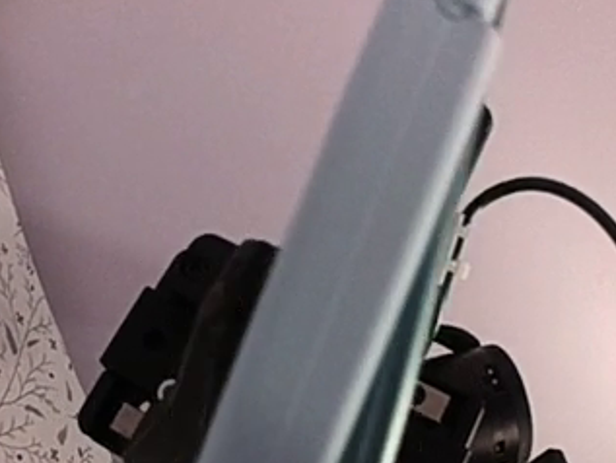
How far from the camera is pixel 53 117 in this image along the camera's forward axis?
75.0cm

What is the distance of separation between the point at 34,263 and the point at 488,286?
1.765 ft

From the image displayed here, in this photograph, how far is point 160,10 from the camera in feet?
2.437

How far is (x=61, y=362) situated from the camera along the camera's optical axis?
2.216 ft

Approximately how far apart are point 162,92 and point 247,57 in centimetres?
10.6

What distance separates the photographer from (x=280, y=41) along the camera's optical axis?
29.04 inches

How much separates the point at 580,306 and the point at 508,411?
552mm

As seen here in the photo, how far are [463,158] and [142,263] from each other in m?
0.721

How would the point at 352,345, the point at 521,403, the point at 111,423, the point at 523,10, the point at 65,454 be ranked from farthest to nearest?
the point at 523,10
the point at 65,454
the point at 521,403
the point at 111,423
the point at 352,345

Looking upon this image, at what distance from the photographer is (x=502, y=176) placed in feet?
2.395

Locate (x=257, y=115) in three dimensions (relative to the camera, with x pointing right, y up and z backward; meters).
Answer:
(-0.057, 0.130, -0.741)

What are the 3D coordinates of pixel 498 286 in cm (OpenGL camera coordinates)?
(21.9, -6.2, -73.9)

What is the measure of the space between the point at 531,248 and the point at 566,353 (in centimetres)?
13.4

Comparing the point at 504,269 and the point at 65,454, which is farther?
the point at 504,269

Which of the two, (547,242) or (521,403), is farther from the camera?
(547,242)

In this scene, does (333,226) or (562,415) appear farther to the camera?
(562,415)

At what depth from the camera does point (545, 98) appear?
0.727 meters

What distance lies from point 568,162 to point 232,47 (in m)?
0.409

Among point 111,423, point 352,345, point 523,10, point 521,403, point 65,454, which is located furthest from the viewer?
point 523,10

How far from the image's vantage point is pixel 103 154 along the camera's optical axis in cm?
74.8

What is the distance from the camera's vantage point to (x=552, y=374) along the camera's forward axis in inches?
28.98

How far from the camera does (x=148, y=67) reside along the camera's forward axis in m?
0.744

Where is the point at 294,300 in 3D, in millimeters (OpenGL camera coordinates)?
(-1, -6, -57)
